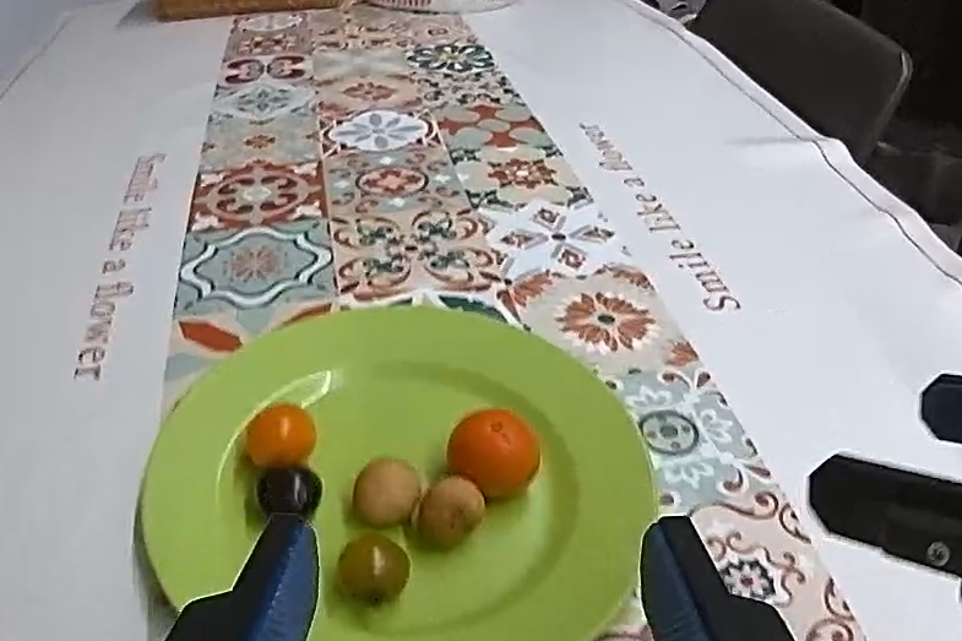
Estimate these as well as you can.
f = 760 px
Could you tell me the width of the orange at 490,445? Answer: 3.8 centimetres
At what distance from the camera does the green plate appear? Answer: 27.3 centimetres
